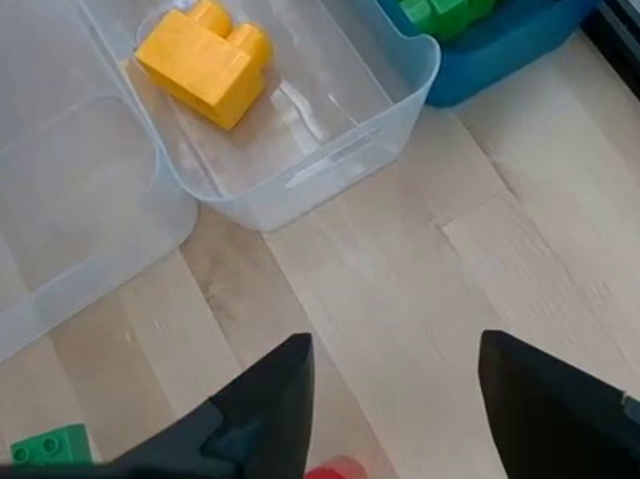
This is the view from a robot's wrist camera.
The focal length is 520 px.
A grasp on the yellow block at column 202, row 58 requires a jaw opening of about 70 mm.
Measured in 3D, the distance from the green block at column 55, row 449 to the yellow block at column 202, row 58 is 232 mm.
